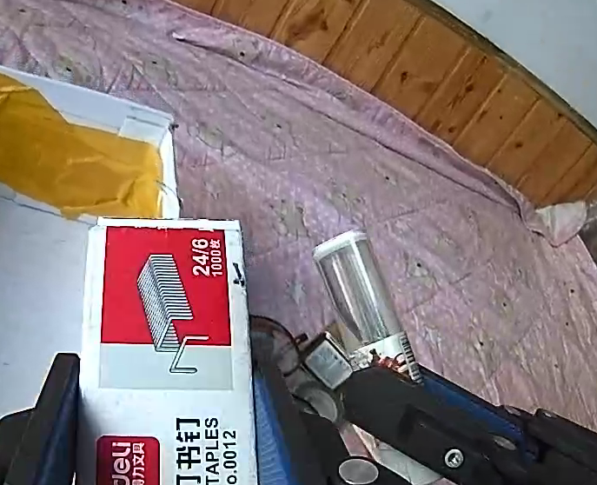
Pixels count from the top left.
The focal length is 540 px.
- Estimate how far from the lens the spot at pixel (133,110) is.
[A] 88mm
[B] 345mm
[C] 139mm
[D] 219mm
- B
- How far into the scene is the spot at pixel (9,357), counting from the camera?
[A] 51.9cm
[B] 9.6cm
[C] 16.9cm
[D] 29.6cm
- D
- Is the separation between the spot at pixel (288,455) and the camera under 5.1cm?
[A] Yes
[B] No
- B
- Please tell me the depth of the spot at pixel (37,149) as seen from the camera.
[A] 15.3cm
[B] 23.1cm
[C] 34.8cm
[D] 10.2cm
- C
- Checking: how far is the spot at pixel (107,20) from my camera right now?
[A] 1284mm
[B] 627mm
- B
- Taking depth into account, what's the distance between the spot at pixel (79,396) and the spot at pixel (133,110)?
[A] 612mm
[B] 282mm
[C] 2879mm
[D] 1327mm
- B
